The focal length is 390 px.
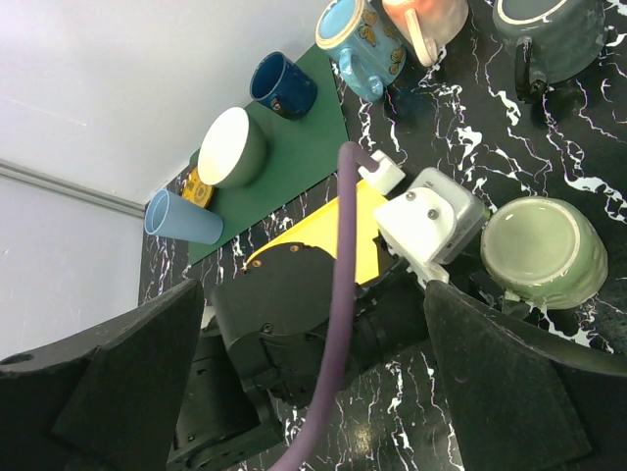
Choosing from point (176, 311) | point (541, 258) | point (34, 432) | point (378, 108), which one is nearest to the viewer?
point (34, 432)

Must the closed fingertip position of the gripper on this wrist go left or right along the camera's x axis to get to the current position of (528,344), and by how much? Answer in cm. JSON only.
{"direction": "right", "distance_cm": 4.8}

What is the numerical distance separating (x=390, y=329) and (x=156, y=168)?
0.885 meters

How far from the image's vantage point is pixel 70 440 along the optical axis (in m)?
0.070

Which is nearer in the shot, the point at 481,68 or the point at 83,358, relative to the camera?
the point at 83,358

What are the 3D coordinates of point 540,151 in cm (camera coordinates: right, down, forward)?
(23.5, -9.3, 40.1)

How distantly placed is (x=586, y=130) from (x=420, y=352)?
0.285m

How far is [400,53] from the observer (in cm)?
55.0

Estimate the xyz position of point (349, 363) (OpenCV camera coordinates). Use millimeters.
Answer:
(20, 77, 239)

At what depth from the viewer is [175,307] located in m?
0.121

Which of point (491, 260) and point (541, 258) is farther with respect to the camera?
point (491, 260)

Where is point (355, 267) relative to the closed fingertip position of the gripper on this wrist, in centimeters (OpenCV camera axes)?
(2.0, -0.6, 4.1)

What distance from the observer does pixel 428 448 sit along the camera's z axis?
399 mm

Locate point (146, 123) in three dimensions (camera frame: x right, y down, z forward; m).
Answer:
(-0.374, -0.255, 0.834)

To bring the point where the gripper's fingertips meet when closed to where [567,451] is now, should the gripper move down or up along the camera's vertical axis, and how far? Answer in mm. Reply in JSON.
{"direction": "down", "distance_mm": 18}

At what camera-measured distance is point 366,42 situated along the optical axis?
508mm

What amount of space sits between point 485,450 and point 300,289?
112mm

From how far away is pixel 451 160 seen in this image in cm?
46.9

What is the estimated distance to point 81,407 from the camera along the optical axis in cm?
7.3

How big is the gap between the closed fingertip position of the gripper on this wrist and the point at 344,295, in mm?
39

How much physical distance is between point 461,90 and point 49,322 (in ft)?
2.973

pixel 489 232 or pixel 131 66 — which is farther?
pixel 131 66

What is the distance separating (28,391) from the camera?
0.060m

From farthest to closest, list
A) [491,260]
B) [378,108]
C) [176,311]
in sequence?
[378,108], [491,260], [176,311]

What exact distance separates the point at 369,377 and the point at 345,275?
0.321 metres

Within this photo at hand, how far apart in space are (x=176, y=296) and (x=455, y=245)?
0.149 m

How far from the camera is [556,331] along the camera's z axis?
34.9cm
